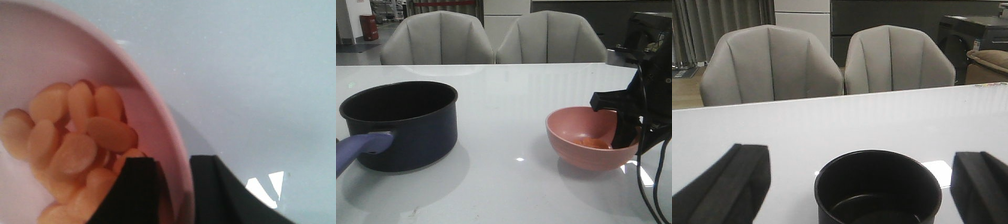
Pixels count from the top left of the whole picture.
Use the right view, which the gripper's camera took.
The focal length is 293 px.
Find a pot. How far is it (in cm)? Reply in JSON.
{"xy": [879, 196], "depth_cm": 49.1}
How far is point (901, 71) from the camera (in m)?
1.291
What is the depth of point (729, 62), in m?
1.039
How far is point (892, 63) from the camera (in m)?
1.291
